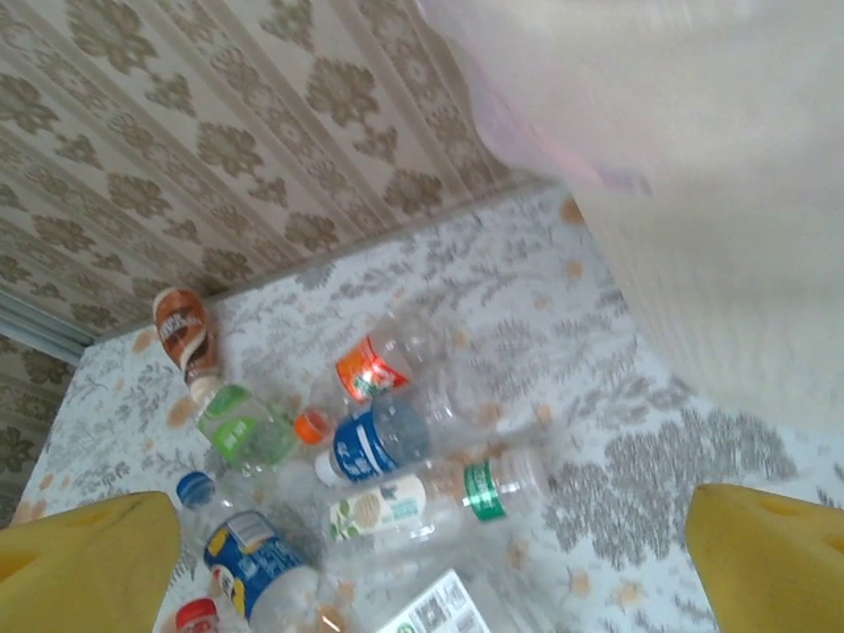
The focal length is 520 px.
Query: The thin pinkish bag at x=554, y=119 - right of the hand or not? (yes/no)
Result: yes
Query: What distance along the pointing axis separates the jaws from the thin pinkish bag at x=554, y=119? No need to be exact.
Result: That'd be 10 cm.
